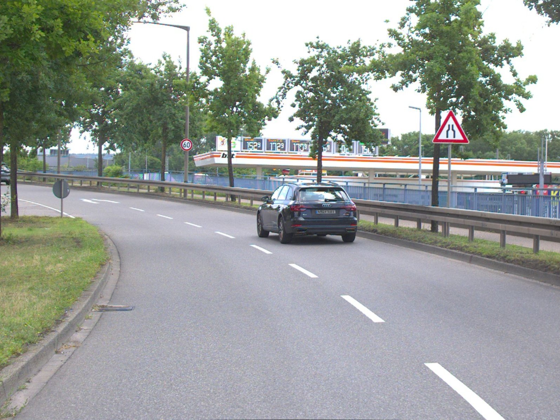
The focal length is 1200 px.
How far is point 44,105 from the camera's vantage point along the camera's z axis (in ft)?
85.2

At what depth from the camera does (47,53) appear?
15.4 metres

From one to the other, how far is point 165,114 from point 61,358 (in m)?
54.3

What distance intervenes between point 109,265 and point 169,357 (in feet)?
28.9

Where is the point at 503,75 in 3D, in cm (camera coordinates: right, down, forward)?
(525, -314, 2806)

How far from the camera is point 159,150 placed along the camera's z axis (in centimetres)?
6613

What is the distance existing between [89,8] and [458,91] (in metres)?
13.0

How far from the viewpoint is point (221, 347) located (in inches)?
433

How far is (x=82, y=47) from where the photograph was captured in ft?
51.5

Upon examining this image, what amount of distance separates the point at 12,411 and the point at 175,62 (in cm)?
5727

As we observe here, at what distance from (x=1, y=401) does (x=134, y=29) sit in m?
9.26

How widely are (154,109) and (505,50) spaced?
48.5 m

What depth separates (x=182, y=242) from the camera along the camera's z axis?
90.4 feet

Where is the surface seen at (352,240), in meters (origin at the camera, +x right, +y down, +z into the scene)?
(1.70, 0.70, 27.88)

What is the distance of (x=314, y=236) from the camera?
29.5 m

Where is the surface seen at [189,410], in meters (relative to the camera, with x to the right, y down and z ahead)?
(-0.60, 1.33, 8.03)

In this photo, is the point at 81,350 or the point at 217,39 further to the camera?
the point at 217,39

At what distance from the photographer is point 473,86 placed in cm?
2708

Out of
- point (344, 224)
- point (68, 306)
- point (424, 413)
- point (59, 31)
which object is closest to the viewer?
point (424, 413)

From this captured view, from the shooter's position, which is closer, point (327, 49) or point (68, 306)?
point (68, 306)

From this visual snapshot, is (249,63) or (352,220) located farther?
(249,63)

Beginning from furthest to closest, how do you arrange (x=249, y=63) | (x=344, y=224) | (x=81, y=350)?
(x=249, y=63)
(x=344, y=224)
(x=81, y=350)

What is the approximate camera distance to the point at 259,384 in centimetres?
905
